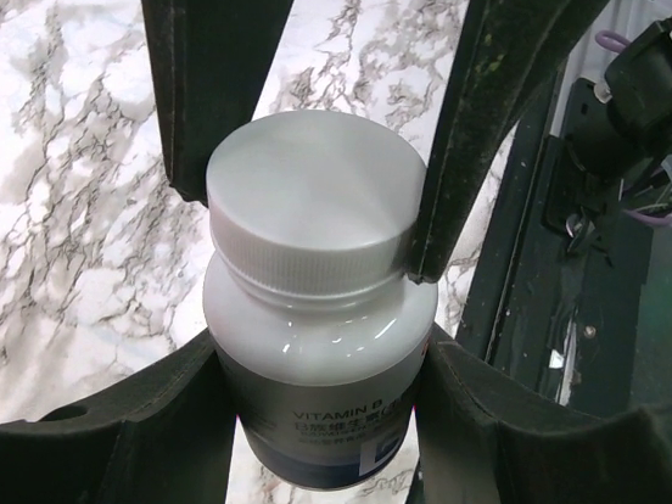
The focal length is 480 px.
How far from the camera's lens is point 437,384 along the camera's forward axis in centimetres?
9.8

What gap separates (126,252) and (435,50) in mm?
361

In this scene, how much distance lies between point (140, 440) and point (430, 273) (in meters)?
0.053

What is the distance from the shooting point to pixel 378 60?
473 mm

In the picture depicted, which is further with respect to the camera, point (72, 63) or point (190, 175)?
point (72, 63)

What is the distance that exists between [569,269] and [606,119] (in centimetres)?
13.7

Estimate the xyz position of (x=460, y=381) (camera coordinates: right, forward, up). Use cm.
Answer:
(2.3, 8.8, -2.4)

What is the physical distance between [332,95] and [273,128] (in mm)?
376

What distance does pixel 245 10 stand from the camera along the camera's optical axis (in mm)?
76

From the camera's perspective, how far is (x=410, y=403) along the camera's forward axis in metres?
0.117

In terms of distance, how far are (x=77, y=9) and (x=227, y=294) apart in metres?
0.449

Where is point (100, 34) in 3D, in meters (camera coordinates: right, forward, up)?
(-0.204, 0.419, 0.188)

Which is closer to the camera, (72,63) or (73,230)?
(73,230)

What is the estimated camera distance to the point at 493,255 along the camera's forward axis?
420 millimetres

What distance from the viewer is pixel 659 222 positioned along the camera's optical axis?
1.512 feet

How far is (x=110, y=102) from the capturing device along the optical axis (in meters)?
0.397

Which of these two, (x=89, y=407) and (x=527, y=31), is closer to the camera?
(x=527, y=31)

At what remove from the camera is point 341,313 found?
83mm

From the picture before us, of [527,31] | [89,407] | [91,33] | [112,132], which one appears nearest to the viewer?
[527,31]

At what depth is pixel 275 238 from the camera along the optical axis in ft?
0.238

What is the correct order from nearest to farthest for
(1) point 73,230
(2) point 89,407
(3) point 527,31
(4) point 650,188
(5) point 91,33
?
(3) point 527,31 → (2) point 89,407 → (1) point 73,230 → (5) point 91,33 → (4) point 650,188

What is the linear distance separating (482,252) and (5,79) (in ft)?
1.369

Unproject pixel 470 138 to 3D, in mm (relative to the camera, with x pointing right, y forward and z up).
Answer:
(18, 63, 15)
